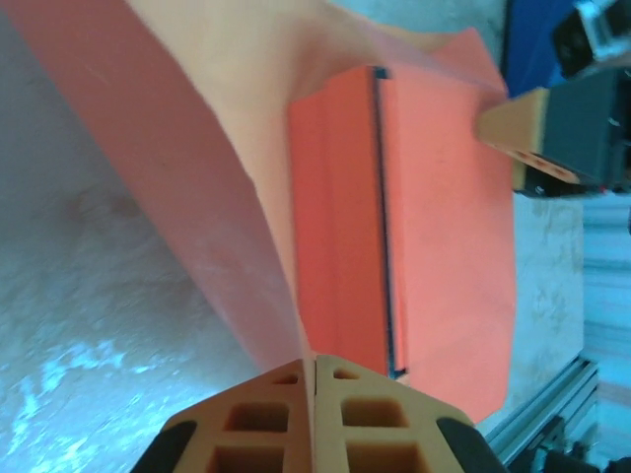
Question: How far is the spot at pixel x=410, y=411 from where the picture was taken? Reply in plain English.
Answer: The spot at pixel x=410, y=411 lies at roughly 6.6 cm from the camera.

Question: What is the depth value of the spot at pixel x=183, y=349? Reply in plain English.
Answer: The spot at pixel x=183, y=349 is at a depth of 18.7 cm.

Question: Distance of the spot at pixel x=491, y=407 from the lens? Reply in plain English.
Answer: The camera sees the spot at pixel x=491, y=407 at a depth of 25.1 cm.

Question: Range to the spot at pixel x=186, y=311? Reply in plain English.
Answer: Looking through the camera, the spot at pixel x=186, y=311 is about 18.8 cm away.

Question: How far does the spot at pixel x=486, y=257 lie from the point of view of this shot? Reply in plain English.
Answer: From the look of it, the spot at pixel x=486, y=257 is 24.3 cm from the camera.

